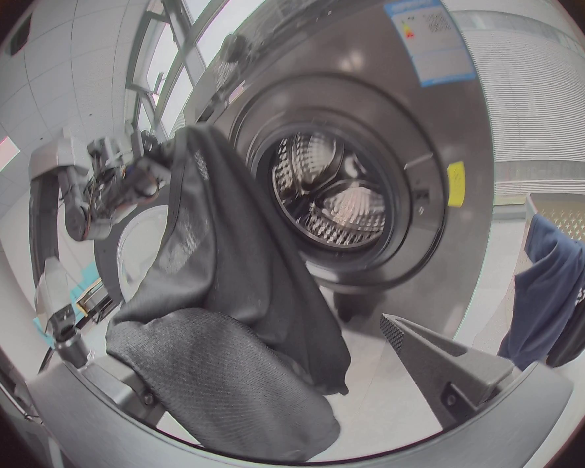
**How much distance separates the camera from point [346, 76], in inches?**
6.0 in

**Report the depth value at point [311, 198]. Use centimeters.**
67.3 cm

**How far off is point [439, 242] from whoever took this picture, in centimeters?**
20.2 cm

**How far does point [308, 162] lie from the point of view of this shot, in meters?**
0.591 m

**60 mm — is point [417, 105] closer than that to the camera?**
no

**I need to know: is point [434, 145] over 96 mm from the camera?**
yes

